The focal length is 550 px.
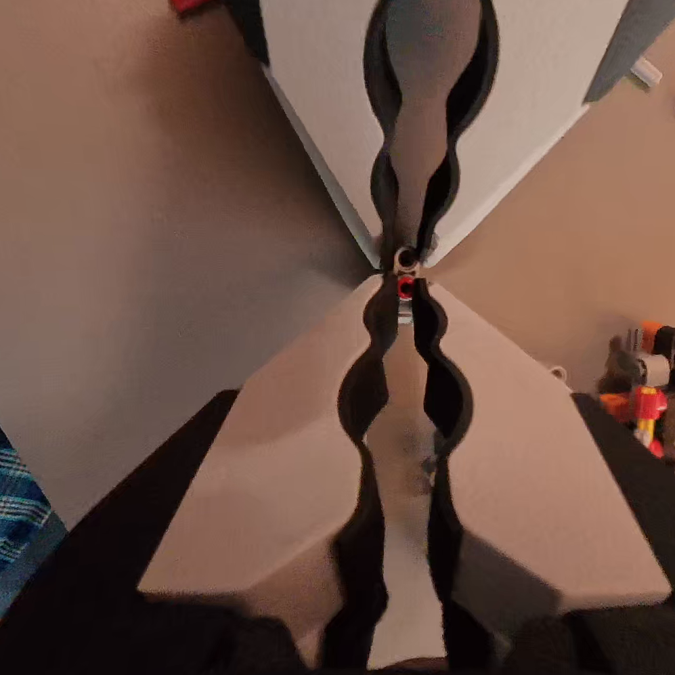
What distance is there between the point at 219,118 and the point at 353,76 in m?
0.055

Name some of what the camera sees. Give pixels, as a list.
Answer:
- small red pin [404,288]

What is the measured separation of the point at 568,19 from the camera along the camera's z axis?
8.8 cm

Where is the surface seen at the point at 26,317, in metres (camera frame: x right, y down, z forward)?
(-0.076, -0.005, 0.148)

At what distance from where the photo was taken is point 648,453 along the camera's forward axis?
77 mm

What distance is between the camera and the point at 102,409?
6.13 inches

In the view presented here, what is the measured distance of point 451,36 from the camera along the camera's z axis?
150 millimetres

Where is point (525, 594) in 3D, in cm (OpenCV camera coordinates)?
(2.3, 3.1, 6.3)

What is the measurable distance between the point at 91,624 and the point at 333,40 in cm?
9.5

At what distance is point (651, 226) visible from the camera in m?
0.171

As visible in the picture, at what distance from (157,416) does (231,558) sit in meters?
0.096

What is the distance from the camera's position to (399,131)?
153 millimetres

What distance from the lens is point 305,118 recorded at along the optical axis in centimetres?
11.2

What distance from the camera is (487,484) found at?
0.247 feet
